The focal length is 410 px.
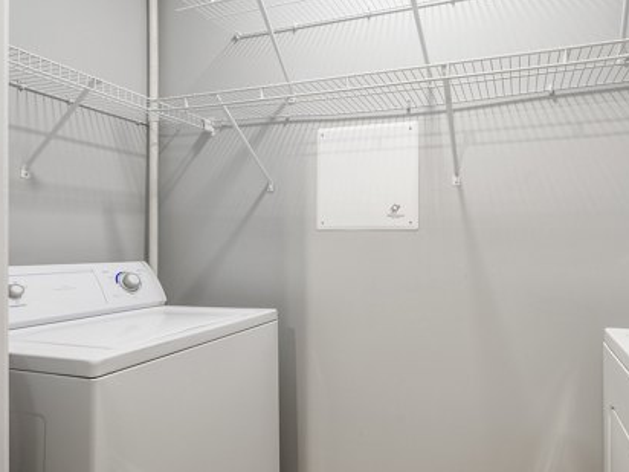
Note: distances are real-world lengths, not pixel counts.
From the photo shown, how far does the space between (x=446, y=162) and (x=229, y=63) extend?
3.39ft

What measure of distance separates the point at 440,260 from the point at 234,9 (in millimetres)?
1302

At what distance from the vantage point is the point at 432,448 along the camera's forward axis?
142cm

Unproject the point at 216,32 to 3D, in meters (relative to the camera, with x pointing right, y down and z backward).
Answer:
(-0.41, -0.87, -1.87)

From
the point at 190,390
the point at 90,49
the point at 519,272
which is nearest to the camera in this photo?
the point at 190,390

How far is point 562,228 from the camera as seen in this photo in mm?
1263

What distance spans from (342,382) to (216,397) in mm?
555

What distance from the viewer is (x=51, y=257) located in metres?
1.61

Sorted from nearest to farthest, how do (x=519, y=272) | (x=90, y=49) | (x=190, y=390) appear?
(x=190, y=390) → (x=519, y=272) → (x=90, y=49)

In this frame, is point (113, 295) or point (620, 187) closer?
point (620, 187)

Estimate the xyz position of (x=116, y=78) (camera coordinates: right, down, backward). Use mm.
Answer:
(-803, -647, -1854)

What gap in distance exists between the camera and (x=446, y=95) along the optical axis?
4.35 feet

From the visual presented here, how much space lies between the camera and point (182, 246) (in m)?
1.93

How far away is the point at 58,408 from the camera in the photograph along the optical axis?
91cm

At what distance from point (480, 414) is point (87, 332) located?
4.08 ft

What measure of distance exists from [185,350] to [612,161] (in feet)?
4.52

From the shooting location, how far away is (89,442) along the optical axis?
88 centimetres

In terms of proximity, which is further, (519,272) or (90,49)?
(90,49)

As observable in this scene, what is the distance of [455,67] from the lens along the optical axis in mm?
1418

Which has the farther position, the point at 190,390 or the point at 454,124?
the point at 454,124

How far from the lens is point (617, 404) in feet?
3.08

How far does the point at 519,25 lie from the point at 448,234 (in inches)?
29.0

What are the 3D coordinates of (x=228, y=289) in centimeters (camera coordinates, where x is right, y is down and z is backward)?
(-36, 23, -181)
